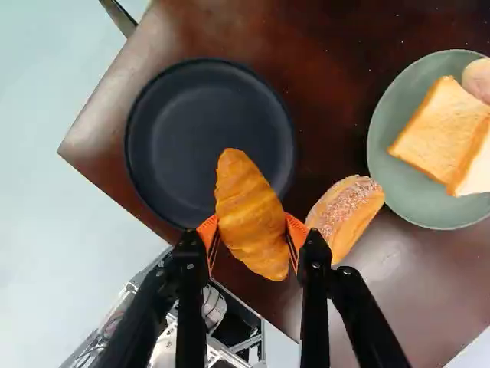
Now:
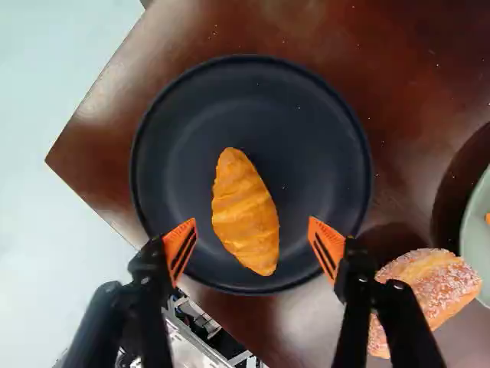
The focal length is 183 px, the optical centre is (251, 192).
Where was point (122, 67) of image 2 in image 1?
[115, 75]
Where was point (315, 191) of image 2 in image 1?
[260, 147]
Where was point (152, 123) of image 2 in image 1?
[139, 110]
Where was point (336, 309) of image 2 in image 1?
hidden
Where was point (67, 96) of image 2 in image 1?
[59, 124]
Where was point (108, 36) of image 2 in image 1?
[95, 69]
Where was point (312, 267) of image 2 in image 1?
hidden
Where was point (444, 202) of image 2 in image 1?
[353, 144]
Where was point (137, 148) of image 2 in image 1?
[128, 129]
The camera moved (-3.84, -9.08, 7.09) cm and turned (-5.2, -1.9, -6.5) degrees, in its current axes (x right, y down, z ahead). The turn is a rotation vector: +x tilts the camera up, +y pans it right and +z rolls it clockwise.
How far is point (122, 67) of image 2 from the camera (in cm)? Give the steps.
Same point in image 1: (115, 75)
Lens distortion: small
Without the rotation = (115, 75) rotated by (5.2, 1.9, 6.5) degrees = (131, 38)
Disparity in y = 38 - 67 = -29 px
Pixels from centre = 38 - 192 = -154 px
Depth = (focal length × move down - pixels from centre × move ahead) / disparity = (183 × (-9.08) - (-154) × 7.09) / (-29) = (-1661.64 - (-1091.86)) / (-29) = -569.78 / (-29) = 19.6 cm
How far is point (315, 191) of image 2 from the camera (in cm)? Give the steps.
Same point in image 1: (260, 147)
Lens distortion: small
Without the rotation = (260, 147) rotated by (5.2, 1.9, 6.5) degrees = (273, 131)
Disparity in y = 131 - 191 = -60 px
Pixels from centre = 131 - 192 = -61 px
Depth = (focal length × move down - pixels from centre × move ahead) / disparity = (183 × (-9.08) - (-61) × 7.09) / (-60) = (-1661.64 - (-432.49)) / (-60) = -1229.15 / (-60) = 20.5 cm
